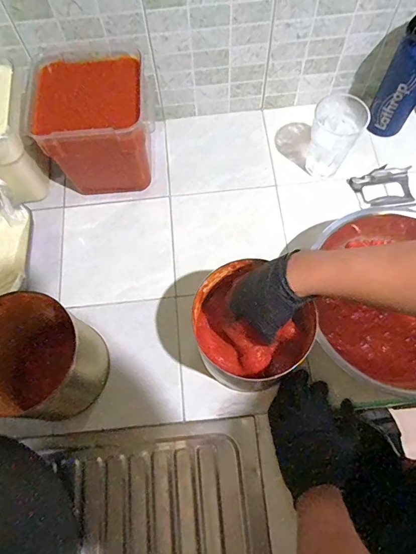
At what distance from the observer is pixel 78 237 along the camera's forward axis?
70.6 centimetres

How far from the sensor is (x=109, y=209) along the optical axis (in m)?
0.720

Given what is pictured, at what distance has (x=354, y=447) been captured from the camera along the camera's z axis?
0.526 m

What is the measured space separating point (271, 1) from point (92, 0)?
10.51 inches

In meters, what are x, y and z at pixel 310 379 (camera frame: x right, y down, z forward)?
(0.154, 0.155, 0.583)

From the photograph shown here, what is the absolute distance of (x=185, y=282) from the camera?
0.664 meters

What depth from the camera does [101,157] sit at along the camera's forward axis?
616 mm

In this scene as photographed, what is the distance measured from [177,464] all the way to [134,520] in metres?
0.095

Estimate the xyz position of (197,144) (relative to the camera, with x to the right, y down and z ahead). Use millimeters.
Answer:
(-22, -265, 770)

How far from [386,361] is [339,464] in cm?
16.4

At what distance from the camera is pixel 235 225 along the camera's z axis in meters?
0.703

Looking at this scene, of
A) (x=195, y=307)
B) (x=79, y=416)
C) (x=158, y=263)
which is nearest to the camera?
(x=195, y=307)

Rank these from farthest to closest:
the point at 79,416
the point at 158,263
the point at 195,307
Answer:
the point at 158,263 > the point at 79,416 > the point at 195,307

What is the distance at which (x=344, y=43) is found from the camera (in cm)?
67.2

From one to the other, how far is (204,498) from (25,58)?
0.733 metres

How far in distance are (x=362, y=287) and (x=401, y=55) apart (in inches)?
18.82

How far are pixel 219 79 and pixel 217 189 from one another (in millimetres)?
202

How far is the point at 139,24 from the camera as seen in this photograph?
604mm

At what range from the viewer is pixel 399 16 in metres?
0.635

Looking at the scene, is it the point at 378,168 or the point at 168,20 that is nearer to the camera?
the point at 168,20

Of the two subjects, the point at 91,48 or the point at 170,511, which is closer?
the point at 170,511

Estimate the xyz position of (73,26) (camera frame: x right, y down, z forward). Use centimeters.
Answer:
(-20.7, -38.5, 59.5)

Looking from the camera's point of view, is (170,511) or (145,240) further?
(145,240)
